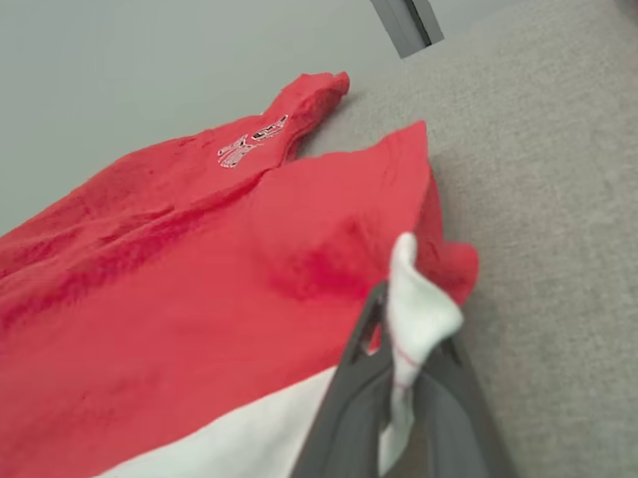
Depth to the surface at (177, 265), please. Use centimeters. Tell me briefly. In camera coordinates, the surface at (177, 265) has a depth of 24.0 cm.
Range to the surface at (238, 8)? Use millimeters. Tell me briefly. From where the picture was taken, the surface at (238, 8) is about 639 mm away.
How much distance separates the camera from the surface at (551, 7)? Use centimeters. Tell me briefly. In camera coordinates, the surface at (551, 7) has a depth of 25.9 cm.
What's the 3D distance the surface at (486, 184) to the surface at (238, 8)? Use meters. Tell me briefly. A string stretched from the surface at (486, 184) to the surface at (238, 8) would measure 0.566 m.
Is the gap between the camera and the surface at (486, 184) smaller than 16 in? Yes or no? Yes.
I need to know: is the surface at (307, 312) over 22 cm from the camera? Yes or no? No.
